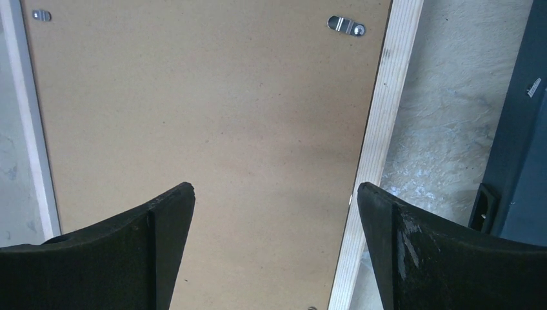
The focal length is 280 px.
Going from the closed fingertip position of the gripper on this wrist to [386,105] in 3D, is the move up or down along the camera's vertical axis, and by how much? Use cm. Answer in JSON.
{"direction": "up", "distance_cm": 5.0}

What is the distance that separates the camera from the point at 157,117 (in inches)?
9.57

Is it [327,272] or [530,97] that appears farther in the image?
[327,272]

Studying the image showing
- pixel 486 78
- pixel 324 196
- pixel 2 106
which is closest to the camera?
pixel 486 78

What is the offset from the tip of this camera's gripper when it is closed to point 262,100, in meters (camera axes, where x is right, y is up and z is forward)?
(-0.010, 0.059, 0.058)

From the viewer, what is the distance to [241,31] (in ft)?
0.651

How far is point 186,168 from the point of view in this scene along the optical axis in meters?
0.248

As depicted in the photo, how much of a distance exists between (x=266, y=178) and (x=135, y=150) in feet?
0.432

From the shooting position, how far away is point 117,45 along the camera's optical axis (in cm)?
23.5

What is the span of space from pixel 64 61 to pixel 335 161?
0.265 m

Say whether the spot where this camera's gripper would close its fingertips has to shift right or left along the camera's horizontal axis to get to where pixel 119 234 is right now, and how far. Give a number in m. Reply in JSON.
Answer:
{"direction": "left", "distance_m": 0.044}

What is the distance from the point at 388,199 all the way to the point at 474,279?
5.4 cm

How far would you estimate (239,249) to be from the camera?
25.5 cm

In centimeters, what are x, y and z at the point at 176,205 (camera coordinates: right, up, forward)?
(-4.5, -2.0, 12.3)

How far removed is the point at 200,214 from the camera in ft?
0.848

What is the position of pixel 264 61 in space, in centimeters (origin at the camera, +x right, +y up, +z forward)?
(-1.0, 7.0, 19.9)

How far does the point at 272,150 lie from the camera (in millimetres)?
217

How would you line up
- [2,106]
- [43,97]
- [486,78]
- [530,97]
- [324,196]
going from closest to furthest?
1. [530,97]
2. [486,78]
3. [324,196]
4. [43,97]
5. [2,106]

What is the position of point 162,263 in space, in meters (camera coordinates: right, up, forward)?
(-0.045, -0.041, 0.109)

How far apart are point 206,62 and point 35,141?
23.1 cm

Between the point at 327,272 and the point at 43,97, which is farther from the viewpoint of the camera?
the point at 43,97

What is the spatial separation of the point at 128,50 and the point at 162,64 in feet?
0.116

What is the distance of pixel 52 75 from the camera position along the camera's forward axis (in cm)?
26.8

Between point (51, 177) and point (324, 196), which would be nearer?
point (324, 196)

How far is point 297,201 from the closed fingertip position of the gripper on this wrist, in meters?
0.076

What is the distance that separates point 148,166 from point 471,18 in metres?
0.268

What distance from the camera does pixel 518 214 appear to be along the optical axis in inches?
5.43
